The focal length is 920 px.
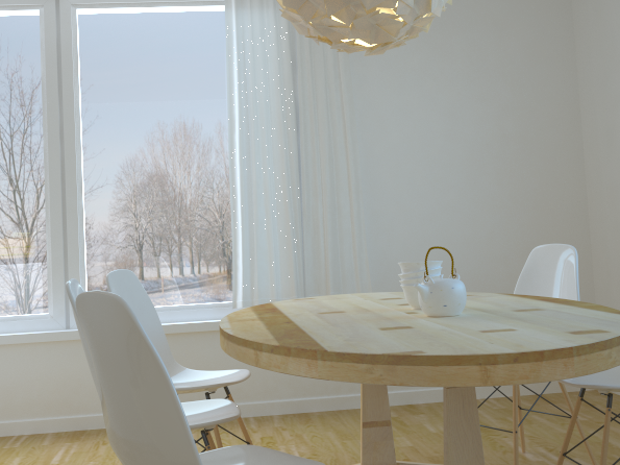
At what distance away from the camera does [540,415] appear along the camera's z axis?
4.87 meters

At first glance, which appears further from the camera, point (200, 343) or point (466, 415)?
point (200, 343)

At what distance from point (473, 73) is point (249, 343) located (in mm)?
3418

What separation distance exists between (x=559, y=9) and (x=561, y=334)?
12.4 ft

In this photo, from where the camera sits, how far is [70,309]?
205 inches

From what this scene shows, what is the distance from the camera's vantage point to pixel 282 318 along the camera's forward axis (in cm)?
305

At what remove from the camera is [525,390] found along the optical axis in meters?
5.45

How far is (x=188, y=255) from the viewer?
17.5 feet

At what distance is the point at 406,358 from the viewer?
6.57 feet

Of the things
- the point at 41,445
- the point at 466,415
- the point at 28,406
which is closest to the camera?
the point at 466,415

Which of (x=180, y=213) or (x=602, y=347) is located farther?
(x=180, y=213)

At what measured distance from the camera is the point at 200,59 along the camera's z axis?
5352 millimetres

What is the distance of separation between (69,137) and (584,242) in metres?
3.08

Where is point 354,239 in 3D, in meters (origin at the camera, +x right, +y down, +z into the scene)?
(0.26, 0.04, 5.27)

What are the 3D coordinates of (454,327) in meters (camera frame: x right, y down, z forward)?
(0.39, 0.25, 2.48)

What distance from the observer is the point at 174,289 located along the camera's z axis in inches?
209

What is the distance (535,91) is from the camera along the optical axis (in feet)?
18.0

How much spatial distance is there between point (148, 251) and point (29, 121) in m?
1.01

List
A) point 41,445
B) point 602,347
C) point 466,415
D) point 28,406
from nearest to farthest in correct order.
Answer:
point 602,347, point 466,415, point 41,445, point 28,406

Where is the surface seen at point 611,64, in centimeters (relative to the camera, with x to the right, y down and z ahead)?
(168, -94, 507)

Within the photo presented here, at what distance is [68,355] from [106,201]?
0.87 meters

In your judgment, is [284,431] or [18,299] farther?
[18,299]

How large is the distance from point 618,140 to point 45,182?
3.21m
